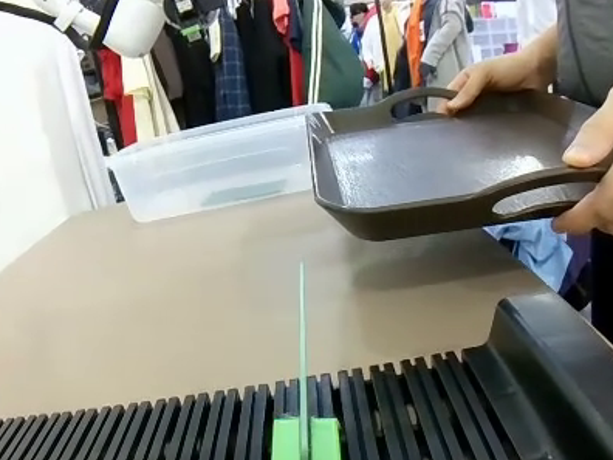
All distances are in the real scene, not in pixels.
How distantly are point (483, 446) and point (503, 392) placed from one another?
0.032m

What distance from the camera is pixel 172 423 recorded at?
25.2cm

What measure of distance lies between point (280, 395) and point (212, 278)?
25.5cm

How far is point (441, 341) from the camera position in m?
0.314

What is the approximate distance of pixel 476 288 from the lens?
37.5 centimetres

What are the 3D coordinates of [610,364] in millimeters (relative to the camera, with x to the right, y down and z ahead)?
(116, 48, 187)

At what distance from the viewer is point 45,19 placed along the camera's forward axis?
89.5 cm

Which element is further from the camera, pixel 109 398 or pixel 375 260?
pixel 375 260

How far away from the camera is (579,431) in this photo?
0.165m

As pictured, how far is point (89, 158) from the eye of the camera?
2152 millimetres

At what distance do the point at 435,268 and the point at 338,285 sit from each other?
7.7cm

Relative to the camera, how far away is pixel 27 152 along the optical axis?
1.834 metres

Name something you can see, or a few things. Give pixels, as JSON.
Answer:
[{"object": "PCB", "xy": [302, 364]}]

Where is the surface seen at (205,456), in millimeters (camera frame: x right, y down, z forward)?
(-43, 96, 222)

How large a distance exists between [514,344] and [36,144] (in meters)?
1.948

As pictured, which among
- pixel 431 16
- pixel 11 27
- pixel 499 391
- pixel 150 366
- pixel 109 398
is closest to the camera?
pixel 499 391

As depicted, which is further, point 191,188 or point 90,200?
point 90,200

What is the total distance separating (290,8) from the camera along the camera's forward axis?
1.825m
